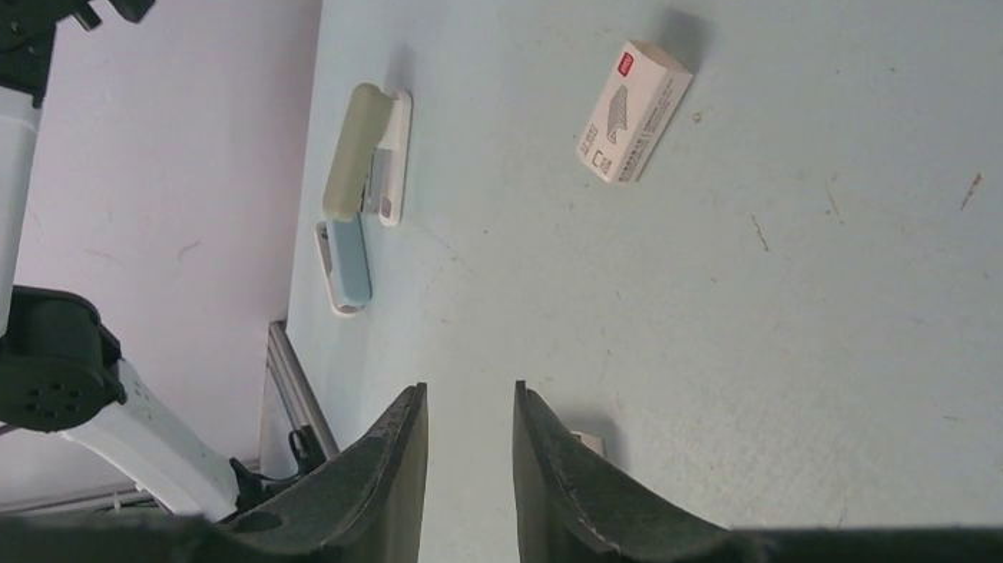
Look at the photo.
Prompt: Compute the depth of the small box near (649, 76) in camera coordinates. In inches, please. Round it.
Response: around 10in

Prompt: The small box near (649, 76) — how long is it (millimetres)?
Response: around 55mm

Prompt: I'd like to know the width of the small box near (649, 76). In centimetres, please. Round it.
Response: around 3cm

